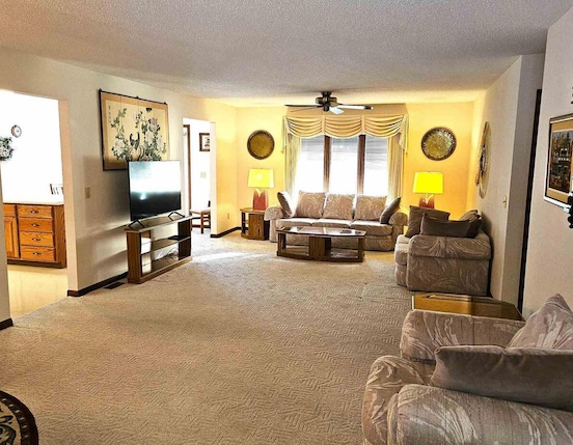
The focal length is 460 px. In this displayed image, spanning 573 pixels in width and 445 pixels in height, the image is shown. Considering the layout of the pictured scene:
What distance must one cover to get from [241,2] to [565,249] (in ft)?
7.78

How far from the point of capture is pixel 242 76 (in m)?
5.21

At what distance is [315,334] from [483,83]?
3.81 m

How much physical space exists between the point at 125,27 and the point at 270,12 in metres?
1.09

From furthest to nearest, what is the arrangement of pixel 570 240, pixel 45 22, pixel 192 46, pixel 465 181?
pixel 465 181, pixel 192 46, pixel 45 22, pixel 570 240

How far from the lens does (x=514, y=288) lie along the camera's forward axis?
4.31 meters

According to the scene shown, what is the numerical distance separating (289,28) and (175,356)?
2539 mm

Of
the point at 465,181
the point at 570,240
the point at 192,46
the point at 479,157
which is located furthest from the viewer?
the point at 465,181

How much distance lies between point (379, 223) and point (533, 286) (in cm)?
418

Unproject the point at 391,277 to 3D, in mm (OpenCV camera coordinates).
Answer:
(1338, 697, 5803)

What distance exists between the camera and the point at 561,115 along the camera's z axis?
2.84 m

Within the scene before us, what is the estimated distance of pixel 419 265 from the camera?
5.13 m

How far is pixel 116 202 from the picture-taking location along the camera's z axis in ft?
18.3

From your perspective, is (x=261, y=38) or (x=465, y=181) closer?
(x=261, y=38)

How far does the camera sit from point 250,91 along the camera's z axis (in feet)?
21.3

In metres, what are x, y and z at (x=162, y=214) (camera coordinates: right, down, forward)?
(-1.62, -0.11, 6.06)

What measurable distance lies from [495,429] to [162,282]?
14.9 feet

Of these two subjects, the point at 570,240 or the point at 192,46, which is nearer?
the point at 570,240

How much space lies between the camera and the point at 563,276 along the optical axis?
265 centimetres

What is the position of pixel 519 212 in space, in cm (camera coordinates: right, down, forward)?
(217, -10, 423)

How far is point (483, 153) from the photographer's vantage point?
19.5 ft

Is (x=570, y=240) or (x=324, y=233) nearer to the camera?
(x=570, y=240)

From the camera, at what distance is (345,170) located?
8383 millimetres
